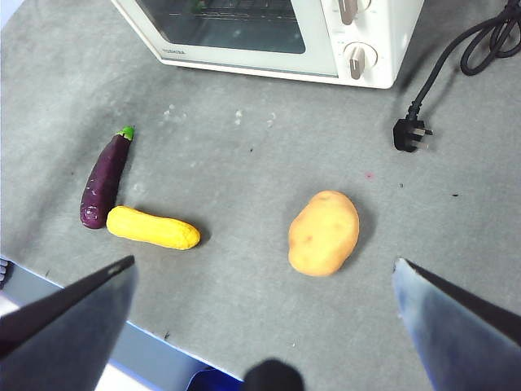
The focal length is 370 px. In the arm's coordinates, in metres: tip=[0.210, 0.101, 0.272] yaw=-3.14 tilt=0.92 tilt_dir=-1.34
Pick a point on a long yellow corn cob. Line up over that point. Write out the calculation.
Long yellow corn cob: pixel (153, 227)
Spot straight below the gripper: (341, 352)
Gap right in the image: about -0.208 m
Gap up in the image: about 0.139 m
Image right, in the arm's axes = (cos(yaw), sin(yaw)) = (cos(-3.14), sin(-3.14)) = (-1.000, -0.002)
Image up, in the arm's axes = (-sin(yaw), cos(yaw)) = (0.002, -1.000)
Move = gap right * image right + gap up * image up = -0.208 * (-1.000, -0.002) + 0.139 * (0.002, -1.000) = (0.208, -0.139) m
Target = tip + move = (0.210, 0.101) + (0.208, -0.139) = (0.418, -0.038) m
Distance to move = sqrt(0.208^2 + (-0.139)^2) = 0.250 m
Lined up to begin with (within 0.02 m)? 0.250 >= 0.02, so no
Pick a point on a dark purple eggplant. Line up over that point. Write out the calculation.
Dark purple eggplant: pixel (104, 180)
Spot straight below the gripper: (341, 352)
Gap right in the image: about -0.302 m
Gap up in the image: about 0.223 m
Image right, in the arm's axes = (cos(yaw), sin(yaw)) = (cos(-3.14), sin(-3.14)) = (-1.000, -0.002)
Image up, in the arm's axes = (-sin(yaw), cos(yaw)) = (0.002, -1.000)
Move = gap right * image right + gap up * image up = -0.302 * (-1.000, -0.002) + 0.223 * (0.002, -1.000) = (0.302, -0.222) m
Target = tip + move = (0.210, 0.101) + (0.302, -0.222) = (0.512, -0.121) m
Distance to move = sqrt(0.302^2 + (-0.222)^2) = 0.375 m
Lined up to begin with (within 0.02 m)? 0.375 >= 0.02, so no
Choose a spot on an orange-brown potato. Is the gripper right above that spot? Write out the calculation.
Orange-brown potato: pixel (325, 232)
Spot straight below the gripper: (341, 352)
Gap right in the image: about 0.001 m
Gap up in the image: about 0.099 m
Image right, in the arm's axes = (cos(yaw), sin(yaw)) = (cos(-3.14), sin(-3.14)) = (-1.000, -0.002)
Image up, in the arm's axes = (-sin(yaw), cos(yaw)) = (0.002, -1.000)
Move = gap right * image right + gap up * image up = 0.001 * (-1.000, -0.002) + 0.099 * (0.002, -1.000) = (-0.001, -0.099) m
Target = tip + move = (0.210, 0.101) + (-0.001, -0.099) = (0.209, 0.002) m
Distance to move = sqrt((-0.001)^2 + (-0.099)^2) = 0.099 m
Lined up (within 0.02 m)? 0.099 >= 0.02, so no
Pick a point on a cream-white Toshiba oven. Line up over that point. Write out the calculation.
Cream-white Toshiba oven: pixel (277, 33)
Spot straight below the gripper: (341, 352)
Gap right in the image: about -0.031 m
Gap up in the image: about 0.326 m
Image right, in the arm's axes = (cos(yaw), sin(yaw)) = (cos(-3.14), sin(-3.14)) = (-1.000, -0.002)
Image up, in the arm's axes = (-sin(yaw), cos(yaw)) = (0.002, -1.000)
Move = gap right * image right + gap up * image up = -0.031 * (-1.000, -0.002) + 0.326 * (0.002, -1.000) = (0.032, -0.326) m
Target = tip + move = (0.210, 0.101) + (0.032, -0.326) = (0.242, -0.225) m
Distance to move = sqrt(0.032^2 + (-0.326)^2) = 0.328 m
Lined up to begin with (within 0.02 m)? 0.328 >= 0.02, so no
